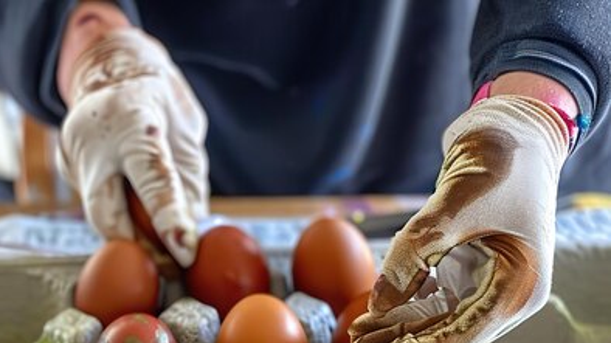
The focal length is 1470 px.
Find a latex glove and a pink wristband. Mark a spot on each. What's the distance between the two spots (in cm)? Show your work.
Latex glove: pixel (469, 242), depth ≈ 73.1 cm
Pink wristband: pixel (554, 107), depth ≈ 74.1 cm
Offset in the image plane ≈ 8.3 cm
Depth offset = 74.1 − 73.1 = 1.0 cm
Distance = √(offset in the image plane² + depth offset²) = √(8.3² + 1.0²) = 8.4 cm
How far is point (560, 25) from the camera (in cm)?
75.5
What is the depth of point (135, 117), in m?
0.85
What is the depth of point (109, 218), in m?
0.87
